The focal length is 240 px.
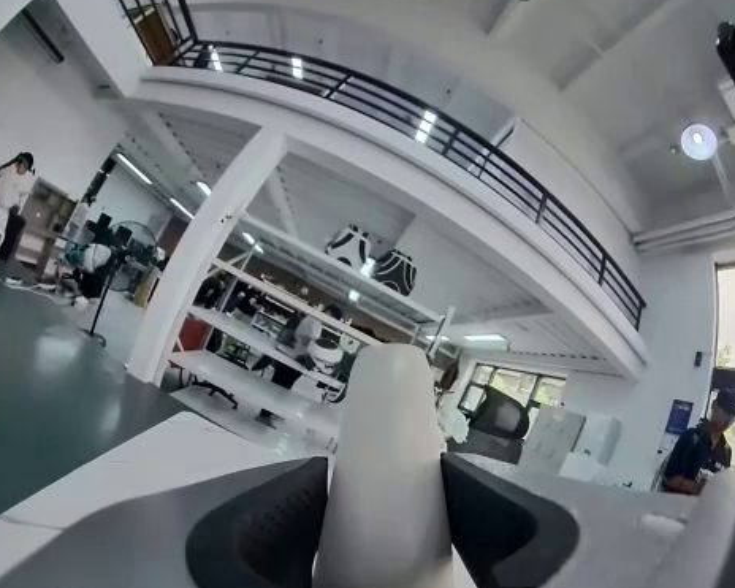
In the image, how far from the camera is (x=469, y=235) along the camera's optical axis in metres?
1.96

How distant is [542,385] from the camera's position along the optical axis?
365.2cm

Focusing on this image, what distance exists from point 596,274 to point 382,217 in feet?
9.40

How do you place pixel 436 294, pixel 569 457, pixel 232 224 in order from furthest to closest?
pixel 436 294 → pixel 569 457 → pixel 232 224

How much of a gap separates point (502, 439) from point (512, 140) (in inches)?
143.60

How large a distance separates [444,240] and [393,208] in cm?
67.1

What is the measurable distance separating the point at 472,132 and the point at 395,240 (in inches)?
63.03

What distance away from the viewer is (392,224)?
2955 millimetres

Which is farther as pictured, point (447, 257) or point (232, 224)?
point (447, 257)

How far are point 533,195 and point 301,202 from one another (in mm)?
3031

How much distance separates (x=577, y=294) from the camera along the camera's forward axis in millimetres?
1997

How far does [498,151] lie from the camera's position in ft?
7.65

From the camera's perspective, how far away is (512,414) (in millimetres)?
756

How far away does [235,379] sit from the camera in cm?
185.0

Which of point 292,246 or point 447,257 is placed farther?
point 447,257

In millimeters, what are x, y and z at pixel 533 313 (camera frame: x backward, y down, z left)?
(-2619, 180, -2073)

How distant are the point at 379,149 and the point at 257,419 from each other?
9.543ft

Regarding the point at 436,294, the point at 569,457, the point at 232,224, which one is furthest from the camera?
the point at 436,294

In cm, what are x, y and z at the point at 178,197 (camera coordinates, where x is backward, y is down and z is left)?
(-480.7, -239.9, 439.5)

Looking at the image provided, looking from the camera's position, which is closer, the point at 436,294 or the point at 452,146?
the point at 452,146

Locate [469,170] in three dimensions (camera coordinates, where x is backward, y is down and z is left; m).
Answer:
(-2.370, -1.361, -1.063)

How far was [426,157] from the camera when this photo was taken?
74.39 inches

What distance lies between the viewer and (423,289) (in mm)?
4138
